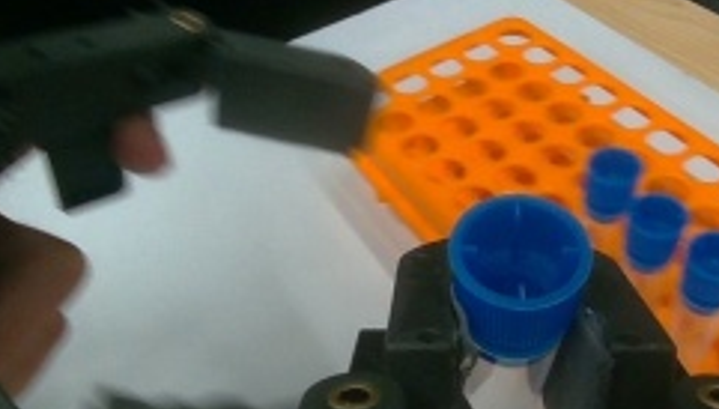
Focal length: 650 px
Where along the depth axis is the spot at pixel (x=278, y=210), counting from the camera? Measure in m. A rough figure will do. 0.36 meters, roughly.
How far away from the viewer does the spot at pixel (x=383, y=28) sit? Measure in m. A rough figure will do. 0.48 meters from the camera.
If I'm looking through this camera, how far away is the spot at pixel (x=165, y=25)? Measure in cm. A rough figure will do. Depth: 16 centimeters.
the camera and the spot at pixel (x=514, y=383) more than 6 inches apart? No
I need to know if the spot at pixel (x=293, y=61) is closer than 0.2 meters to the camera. Yes
